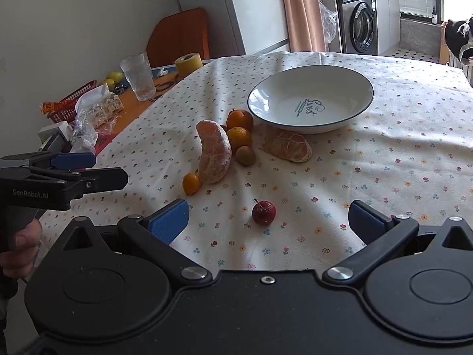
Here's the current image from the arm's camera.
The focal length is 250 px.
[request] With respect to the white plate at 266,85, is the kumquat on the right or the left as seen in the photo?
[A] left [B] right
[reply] [A]
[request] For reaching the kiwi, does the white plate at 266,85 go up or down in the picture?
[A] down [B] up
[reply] [A]
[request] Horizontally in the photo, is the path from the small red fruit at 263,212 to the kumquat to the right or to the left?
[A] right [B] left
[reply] [B]
